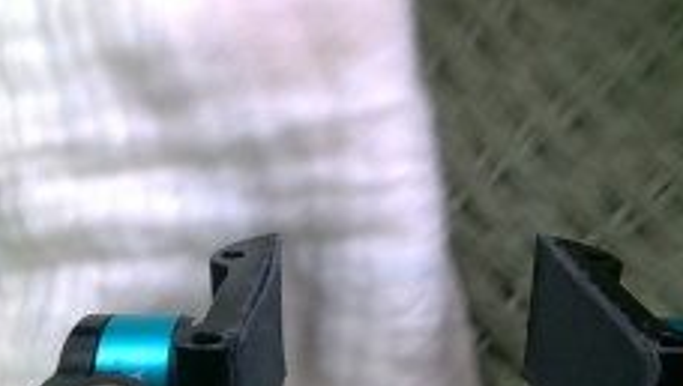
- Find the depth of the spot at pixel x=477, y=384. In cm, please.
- It's roughly 12.6 cm from the lens.
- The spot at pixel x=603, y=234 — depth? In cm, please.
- 13.2 cm, roughly.
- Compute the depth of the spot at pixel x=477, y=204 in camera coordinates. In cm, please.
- The depth is 13.3 cm.
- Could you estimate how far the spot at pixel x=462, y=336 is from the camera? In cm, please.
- Somewhere near 12.6 cm.
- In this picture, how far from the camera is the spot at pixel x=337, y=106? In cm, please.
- Close to 12.9 cm.
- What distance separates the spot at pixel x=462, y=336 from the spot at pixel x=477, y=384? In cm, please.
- Estimated: 1.0 cm.
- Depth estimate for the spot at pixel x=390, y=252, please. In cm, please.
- Roughly 12.6 cm from the viewpoint.
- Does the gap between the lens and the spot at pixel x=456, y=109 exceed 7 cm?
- Yes.
